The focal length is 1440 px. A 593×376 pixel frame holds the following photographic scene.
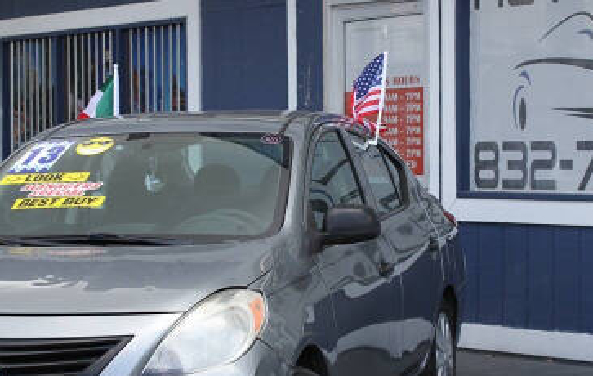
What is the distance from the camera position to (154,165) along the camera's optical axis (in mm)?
6457

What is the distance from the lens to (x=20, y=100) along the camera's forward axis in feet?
49.5

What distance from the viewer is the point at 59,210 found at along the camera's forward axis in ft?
20.7

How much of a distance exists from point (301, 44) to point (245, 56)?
69 centimetres

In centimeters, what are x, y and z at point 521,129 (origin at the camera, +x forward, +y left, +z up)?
(1044, -163, 42)

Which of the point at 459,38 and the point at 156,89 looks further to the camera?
the point at 156,89

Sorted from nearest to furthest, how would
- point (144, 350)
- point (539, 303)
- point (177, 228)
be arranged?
point (144, 350) < point (177, 228) < point (539, 303)

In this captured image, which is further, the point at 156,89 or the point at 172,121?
the point at 156,89

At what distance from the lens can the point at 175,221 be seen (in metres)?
6.16

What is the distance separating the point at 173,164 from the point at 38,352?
1575 millimetres

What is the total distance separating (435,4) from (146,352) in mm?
6257

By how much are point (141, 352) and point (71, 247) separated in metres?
1.01

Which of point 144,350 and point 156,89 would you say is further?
point 156,89

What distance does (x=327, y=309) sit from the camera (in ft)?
19.6

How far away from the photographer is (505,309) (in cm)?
1039

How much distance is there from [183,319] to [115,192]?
1.32m

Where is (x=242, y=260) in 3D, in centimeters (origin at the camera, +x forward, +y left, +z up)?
(563, 21, -28)

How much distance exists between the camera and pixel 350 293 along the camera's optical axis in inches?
247

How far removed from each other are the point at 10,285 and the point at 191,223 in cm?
98

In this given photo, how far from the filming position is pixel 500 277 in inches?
410

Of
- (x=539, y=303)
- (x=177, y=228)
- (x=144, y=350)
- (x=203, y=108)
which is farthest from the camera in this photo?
(x=203, y=108)

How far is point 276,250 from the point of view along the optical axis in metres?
5.80

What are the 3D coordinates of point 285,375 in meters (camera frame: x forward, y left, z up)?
(5.35, 0.04, -0.70)
